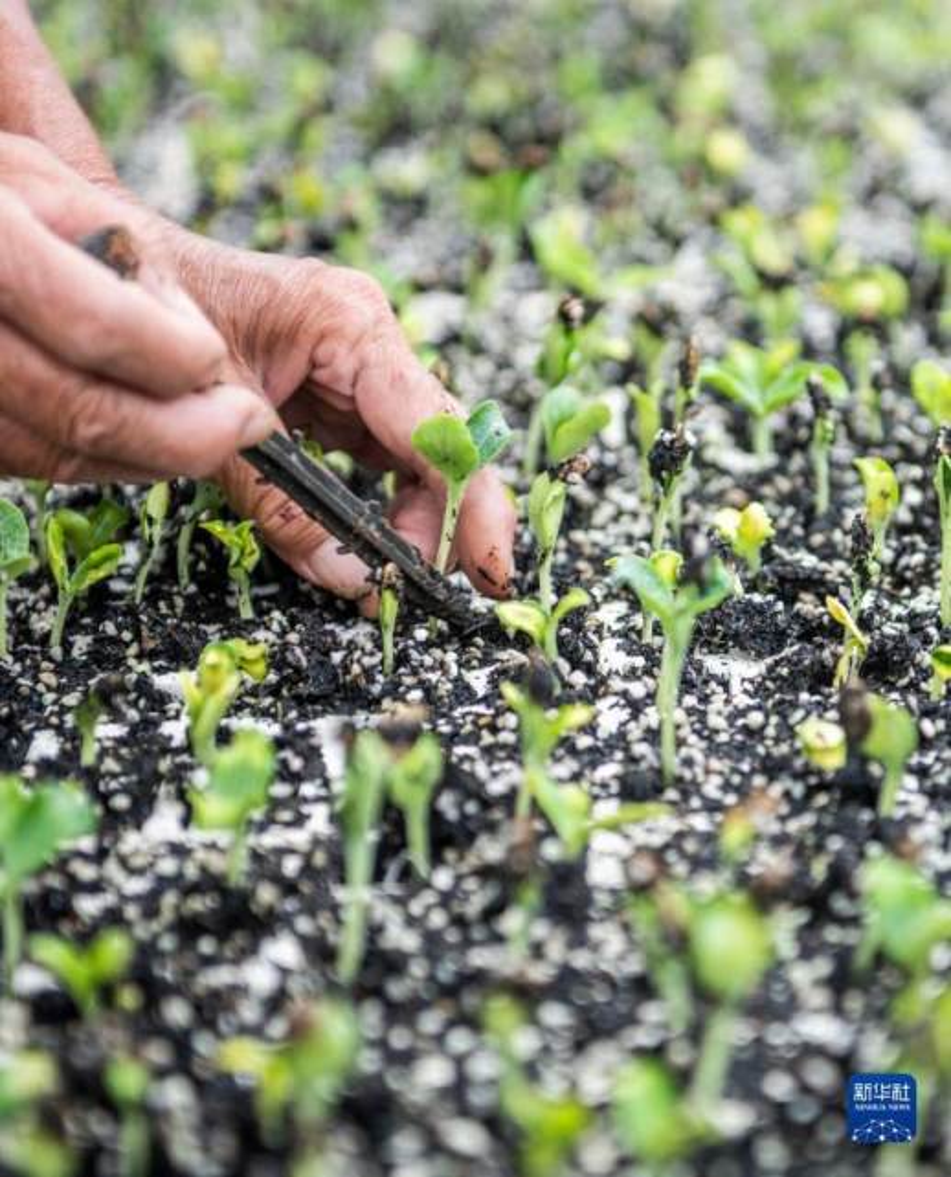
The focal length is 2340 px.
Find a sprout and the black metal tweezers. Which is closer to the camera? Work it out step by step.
Sprout: pixel (360, 843), depth ≈ 47.0 cm
Black metal tweezers: pixel (322, 487), depth ≈ 52.4 cm
Depths: 47.0 < 52.4
Answer: sprout
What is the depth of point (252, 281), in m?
0.554
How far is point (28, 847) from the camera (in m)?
0.455
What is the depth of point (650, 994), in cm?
46.7
